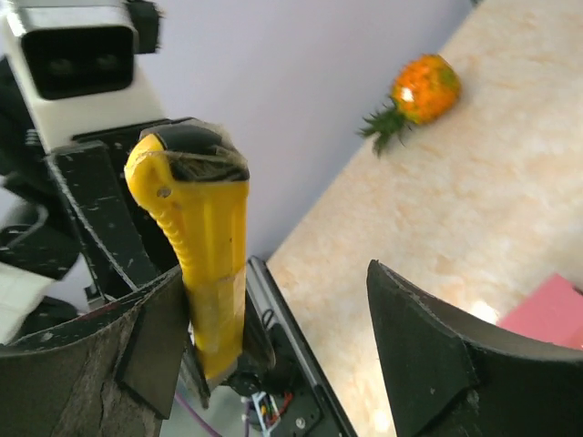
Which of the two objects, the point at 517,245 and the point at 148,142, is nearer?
the point at 148,142

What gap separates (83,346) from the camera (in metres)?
0.07

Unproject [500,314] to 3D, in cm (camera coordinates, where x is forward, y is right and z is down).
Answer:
(41.1, 24.3, 10.8)

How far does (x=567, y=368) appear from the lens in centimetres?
4.3

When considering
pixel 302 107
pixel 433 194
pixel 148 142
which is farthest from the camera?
pixel 302 107

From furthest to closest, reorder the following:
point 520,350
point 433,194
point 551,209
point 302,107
point 302,107 → point 433,194 → point 551,209 → point 520,350

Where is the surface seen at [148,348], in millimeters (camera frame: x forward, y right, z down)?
(99, -40, 35)

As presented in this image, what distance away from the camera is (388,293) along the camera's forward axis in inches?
4.57

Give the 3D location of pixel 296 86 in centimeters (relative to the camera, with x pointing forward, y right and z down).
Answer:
(68.6, 1.0, -26.1)

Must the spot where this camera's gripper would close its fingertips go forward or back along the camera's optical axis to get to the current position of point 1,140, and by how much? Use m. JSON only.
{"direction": "forward", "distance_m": 0.049}

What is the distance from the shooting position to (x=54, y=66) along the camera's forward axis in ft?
0.47

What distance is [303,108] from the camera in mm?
713

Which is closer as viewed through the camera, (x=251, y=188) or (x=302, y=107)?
(x=302, y=107)

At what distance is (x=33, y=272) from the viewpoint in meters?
0.28

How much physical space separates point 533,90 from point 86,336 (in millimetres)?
624

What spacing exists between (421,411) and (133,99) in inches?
6.93

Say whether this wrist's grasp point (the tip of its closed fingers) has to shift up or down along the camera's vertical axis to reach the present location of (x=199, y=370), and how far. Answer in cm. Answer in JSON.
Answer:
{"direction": "down", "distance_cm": 4.0}

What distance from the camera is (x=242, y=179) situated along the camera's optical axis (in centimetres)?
10.0

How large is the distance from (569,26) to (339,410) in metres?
0.65

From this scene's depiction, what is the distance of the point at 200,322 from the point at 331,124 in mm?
671

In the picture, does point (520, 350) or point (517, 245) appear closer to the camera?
point (520, 350)

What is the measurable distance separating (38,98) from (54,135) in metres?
0.02

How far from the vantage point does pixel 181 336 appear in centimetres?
12.9

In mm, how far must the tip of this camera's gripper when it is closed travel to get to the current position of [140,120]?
105

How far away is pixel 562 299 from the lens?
1.157 feet

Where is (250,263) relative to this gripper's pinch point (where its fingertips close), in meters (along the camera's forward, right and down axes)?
(0.677, -0.090, 0.077)

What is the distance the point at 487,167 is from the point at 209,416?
2.181 ft
